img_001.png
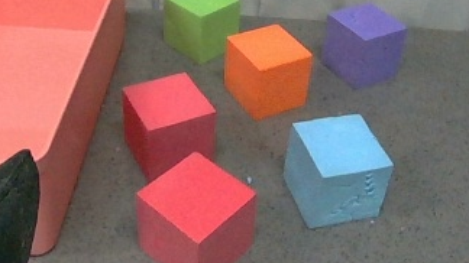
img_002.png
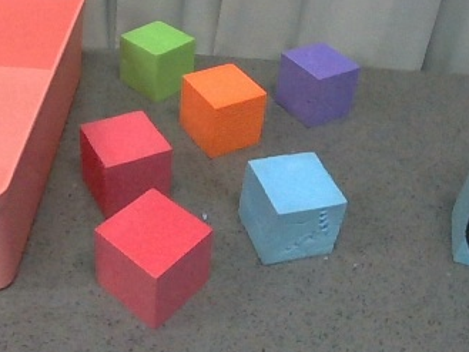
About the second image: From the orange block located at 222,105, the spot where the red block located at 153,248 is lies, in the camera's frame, 5.9 centimetres to the left, 9.6 centimetres down and 14.7 centimetres back.
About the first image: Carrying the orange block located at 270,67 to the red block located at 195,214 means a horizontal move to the left in the frame.
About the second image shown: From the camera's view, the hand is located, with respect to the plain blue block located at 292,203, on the left.
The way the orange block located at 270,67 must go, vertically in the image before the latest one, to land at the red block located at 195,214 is down.
